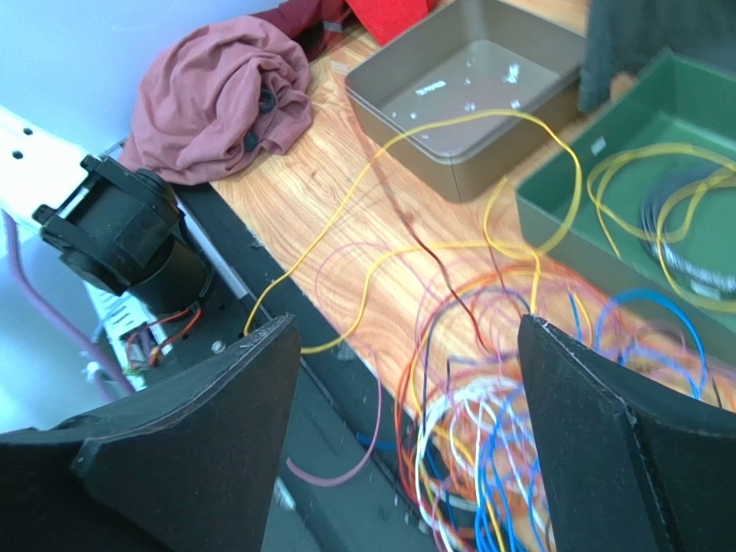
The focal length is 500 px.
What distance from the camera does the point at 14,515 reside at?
0.172ft

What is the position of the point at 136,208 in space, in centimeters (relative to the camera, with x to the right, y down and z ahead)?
(-16.7, -4.9, 37.2)

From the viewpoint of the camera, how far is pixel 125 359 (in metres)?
0.469

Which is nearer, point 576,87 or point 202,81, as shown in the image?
point 576,87

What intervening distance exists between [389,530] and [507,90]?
422mm

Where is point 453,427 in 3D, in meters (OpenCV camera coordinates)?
(0.060, 0.105, 0.339)

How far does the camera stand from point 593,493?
87 mm

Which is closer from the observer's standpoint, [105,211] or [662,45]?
[105,211]

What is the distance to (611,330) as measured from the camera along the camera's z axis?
340 millimetres

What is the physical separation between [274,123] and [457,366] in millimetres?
357

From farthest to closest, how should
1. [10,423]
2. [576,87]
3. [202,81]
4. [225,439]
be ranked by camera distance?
[202,81]
[10,423]
[576,87]
[225,439]

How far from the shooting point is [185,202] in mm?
581

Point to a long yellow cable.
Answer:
[353, 188]

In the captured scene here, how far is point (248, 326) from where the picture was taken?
1.452 ft

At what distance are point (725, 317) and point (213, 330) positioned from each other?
40.3cm

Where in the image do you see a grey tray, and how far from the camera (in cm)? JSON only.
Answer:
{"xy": [465, 173], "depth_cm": 41.5}

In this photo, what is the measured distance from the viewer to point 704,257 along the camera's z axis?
34.2cm

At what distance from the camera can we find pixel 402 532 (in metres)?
0.318

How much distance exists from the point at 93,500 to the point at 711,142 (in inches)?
18.99
